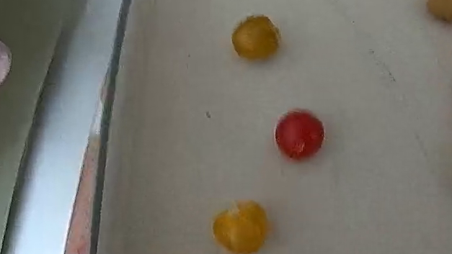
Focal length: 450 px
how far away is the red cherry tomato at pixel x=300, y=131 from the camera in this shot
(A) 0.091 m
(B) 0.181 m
B
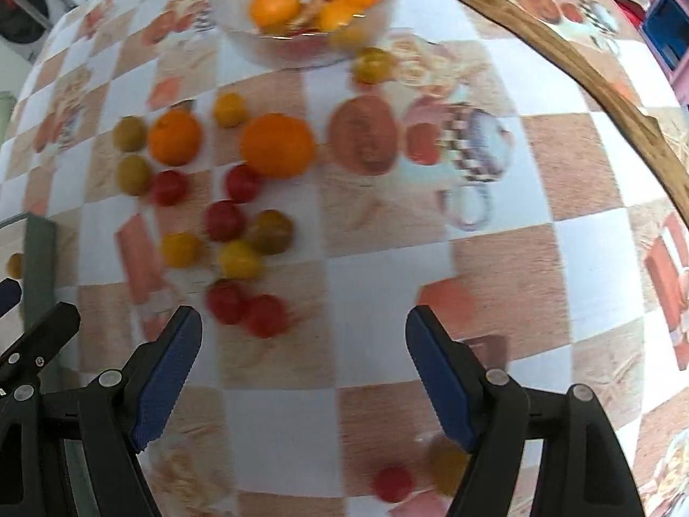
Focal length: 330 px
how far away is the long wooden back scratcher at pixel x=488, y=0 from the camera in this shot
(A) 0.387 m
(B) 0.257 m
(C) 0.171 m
C
